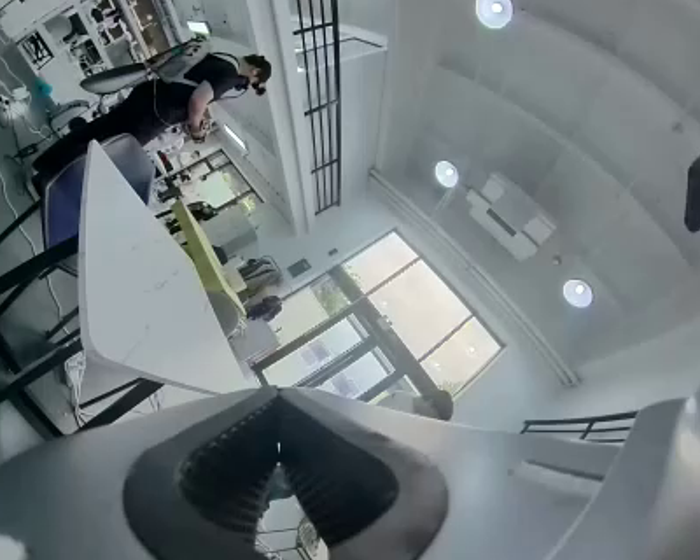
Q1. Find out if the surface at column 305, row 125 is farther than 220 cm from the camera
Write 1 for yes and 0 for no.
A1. 1

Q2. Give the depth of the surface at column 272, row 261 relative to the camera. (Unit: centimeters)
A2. about 504.6 cm

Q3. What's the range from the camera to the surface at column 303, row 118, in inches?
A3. about 132.3 in

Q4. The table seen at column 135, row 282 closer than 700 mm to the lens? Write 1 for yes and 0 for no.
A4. 1

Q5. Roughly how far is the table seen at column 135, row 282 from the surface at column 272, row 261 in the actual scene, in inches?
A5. about 188.9 in

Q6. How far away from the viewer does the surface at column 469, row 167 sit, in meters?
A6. about 4.893 m

